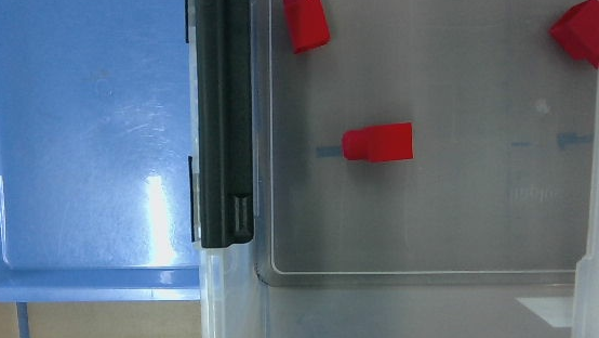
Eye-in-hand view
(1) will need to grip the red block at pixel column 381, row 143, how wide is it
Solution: 3.1 centimetres or so.
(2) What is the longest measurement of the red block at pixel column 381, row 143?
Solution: It measures roughly 5.8 centimetres.
